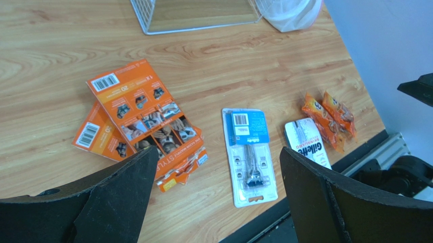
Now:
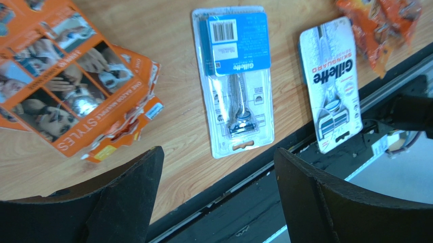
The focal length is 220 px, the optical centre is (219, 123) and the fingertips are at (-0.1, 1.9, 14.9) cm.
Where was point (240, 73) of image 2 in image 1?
[251, 144]
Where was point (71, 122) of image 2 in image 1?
[160, 156]
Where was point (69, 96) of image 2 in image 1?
[162, 141]
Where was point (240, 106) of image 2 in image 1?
[252, 166]
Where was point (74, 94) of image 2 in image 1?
[165, 140]
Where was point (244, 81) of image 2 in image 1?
[253, 151]
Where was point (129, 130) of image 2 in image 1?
[186, 170]
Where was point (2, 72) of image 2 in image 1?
[134, 125]
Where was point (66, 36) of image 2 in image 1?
[167, 111]
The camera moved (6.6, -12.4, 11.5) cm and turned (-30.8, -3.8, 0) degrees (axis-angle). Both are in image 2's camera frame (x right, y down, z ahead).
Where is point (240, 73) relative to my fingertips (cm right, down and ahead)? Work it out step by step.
Same point in image 1: (251, 144)
Lens distortion: small
Corrected for the turn = (251, 144) rotated by (30.8, 3.8, 0) degrees = (271, 18)
Parallax in y = 18 - 73 = -55 px
Pixels from centre = 18 - 123 = -105 px
Depth = (focal length * move down - pixels from centre * move ahead) / parallax = (220 * (-12.4) - (-105) * 11.5) / (-55) = (-2728 - (-1207.5)) / (-55) = -1520.5 / (-55) = 27.6 cm
Right of the camera = (x - centre x) * depth / focal length = (240 - 219) * 27.6 / 220 = 2.6 cm
Down from the camera = (y - centre y) * depth / focal length = (73 - 123) * 27.6 / 220 = -6.3 cm
Offset = (right, down, depth) - fingertips = (2.6, -6.3, 27.6) - (-0.1, 1.9, 14.9) = (2.7, -8.2, 12.7) cm
Would the fingertips close on that exact spot? no
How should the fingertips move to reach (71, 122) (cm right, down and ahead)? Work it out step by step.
Same point in image 1: (160, 156)
Lens distortion: small
Corrected for the turn = (160, 156) rotated by (30.8, 3.8, 0) degrees = (172, 33)
Parallax in x = 172 - 71 = 101 px
Pixels from centre = 172 - 219 = -47 px
Depth = (focal length * move right - pixels from centre * move ahead) / parallax = (220 * 6.6 - (-47) * 11.5) / 101 = (1452 - (-540.5)) / 101 = 1992.5 / 101 = 19.7 cm
Right of the camera = (x - centre x) * depth / focal length = (71 - 219) * 19.7 / 220 = -13.3 cm
Down from the camera = (y - centre y) * depth / focal length = (122 - 123) * 19.7 / 220 = -0.1 cm
Offset = (right, down, depth) - fingertips = (-13.3, -0.1, 19.7) - (-0.1, 1.9, 14.9) = (-13.2, -2.0, 4.8) cm
Would the fingertips close on that exact spot? no
